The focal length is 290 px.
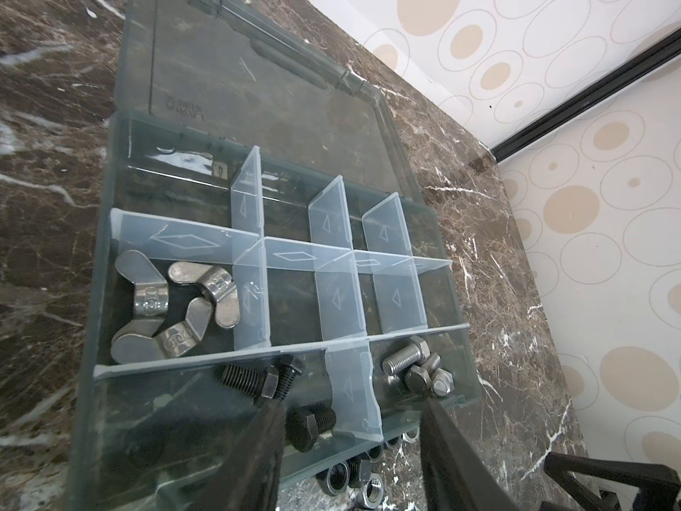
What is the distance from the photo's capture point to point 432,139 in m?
0.52

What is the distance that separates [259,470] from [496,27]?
68.6 centimetres

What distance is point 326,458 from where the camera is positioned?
172 mm

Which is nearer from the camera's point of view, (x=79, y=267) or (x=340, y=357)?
(x=79, y=267)

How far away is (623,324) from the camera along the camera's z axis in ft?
1.75

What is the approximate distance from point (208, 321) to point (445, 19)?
586 millimetres

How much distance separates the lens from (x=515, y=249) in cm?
59.3

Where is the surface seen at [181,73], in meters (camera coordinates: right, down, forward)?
(-0.134, -0.144, 0.249)

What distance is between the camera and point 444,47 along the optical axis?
1.740 feet

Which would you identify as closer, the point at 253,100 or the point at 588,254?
the point at 253,100

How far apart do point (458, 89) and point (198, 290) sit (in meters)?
0.65

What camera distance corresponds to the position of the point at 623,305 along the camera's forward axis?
0.54 meters

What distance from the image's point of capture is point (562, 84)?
613mm

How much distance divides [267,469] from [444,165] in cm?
52.9

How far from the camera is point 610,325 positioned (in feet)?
1.80

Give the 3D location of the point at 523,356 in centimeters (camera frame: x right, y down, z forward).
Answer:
(30.3, 15.6, 46.2)

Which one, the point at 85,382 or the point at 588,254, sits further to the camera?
the point at 588,254

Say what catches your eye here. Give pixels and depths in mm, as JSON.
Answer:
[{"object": "organizer box", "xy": [92, 308], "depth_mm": 130}, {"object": "lid", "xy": [254, 110], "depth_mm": 284}, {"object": "black screw", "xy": [311, 427], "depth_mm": 192}]
